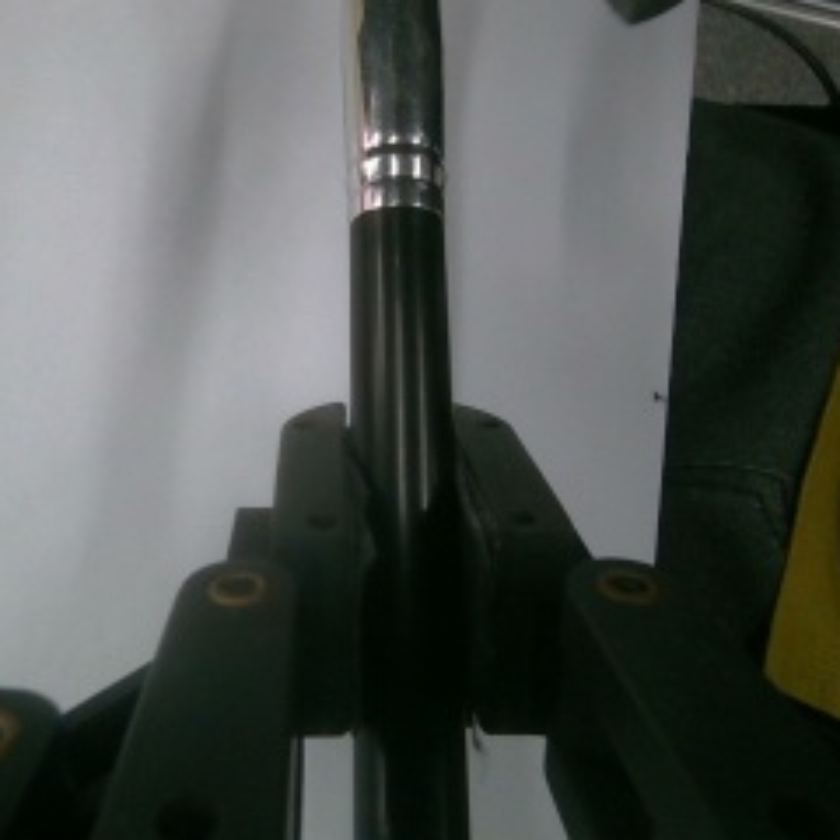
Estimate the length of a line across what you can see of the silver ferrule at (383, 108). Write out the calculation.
True size ≈ 1.0 cm
Endpoints: (348, 108), (439, 108)
Size in pixels = 439 - 348 = 91 px
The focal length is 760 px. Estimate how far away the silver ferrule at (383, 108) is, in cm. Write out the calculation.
Depth = focal length · true size / size in pixels = 760 · 1.0 / 91 = 8.4 cm
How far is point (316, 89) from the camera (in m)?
0.174
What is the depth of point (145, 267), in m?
0.156
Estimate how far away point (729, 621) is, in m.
0.230
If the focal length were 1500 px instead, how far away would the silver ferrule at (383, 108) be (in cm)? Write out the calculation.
Depth = focal length · true size / size in pixels = 1500 · 1.0 / 91 = 16.5 cm
